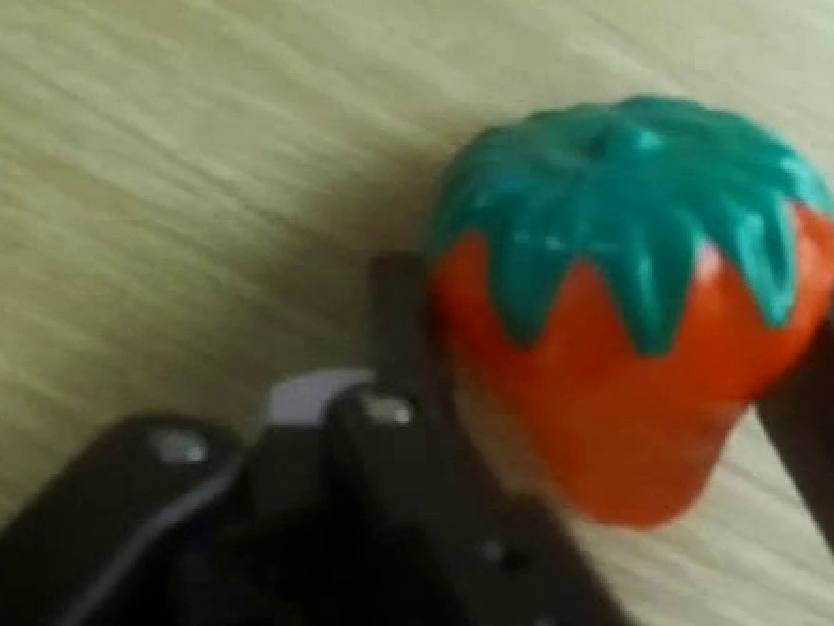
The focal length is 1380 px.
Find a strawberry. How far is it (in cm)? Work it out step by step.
Location: (637, 326)
Edge pixels: (451, 161), (765, 392)
Span in the image = √((765 − 451)² + (392 − 161)²) = 390 px
True span ≈ 4.2 cm
Distance from the camera = focal length × true span / span in the image = 1380 × 4.2 / 390 = 14.9 cm
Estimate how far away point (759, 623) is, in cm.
17.7
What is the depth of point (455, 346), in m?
0.149
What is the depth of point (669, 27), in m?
0.181
